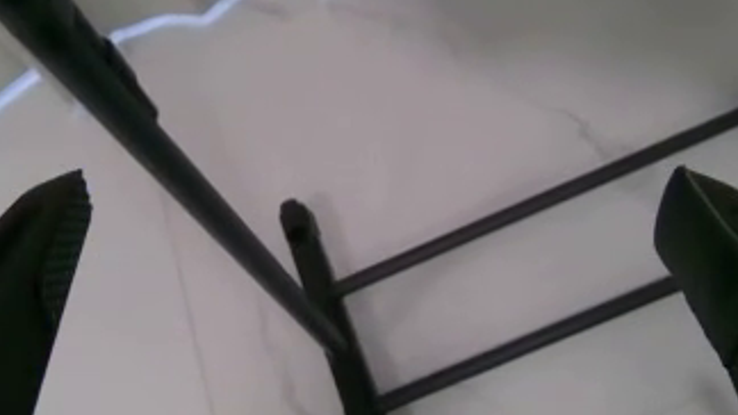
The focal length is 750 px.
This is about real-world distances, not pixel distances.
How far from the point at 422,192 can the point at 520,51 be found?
23.0cm

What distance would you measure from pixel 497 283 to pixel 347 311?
0.553 ft

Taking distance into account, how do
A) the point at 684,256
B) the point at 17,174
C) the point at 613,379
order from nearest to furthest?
the point at 684,256 → the point at 613,379 → the point at 17,174

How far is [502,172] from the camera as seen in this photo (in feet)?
2.873

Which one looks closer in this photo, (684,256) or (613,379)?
(684,256)

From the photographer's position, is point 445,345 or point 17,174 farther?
point 17,174

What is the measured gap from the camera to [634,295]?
774 mm

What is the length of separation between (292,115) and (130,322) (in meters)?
0.340

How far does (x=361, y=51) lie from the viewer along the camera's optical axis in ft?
3.318

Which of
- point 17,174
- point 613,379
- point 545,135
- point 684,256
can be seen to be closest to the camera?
point 684,256

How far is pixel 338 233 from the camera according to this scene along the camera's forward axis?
34.78 inches

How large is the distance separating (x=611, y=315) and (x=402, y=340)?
21.6 cm

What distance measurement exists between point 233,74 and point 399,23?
0.244m

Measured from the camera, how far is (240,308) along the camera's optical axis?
2.842 ft

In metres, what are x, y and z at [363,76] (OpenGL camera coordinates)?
(-0.009, 0.175, -0.989)

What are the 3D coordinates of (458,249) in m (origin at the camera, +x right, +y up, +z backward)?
(0.100, -0.048, -0.840)

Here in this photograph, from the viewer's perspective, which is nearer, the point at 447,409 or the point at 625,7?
the point at 447,409

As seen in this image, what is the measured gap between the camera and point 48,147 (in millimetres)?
1062

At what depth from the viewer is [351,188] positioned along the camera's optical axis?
2.982 ft

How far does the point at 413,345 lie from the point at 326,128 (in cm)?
31.5

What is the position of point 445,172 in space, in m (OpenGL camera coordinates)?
(0.090, 0.042, -0.893)

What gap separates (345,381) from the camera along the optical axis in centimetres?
76.0

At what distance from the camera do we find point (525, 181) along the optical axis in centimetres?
86.3
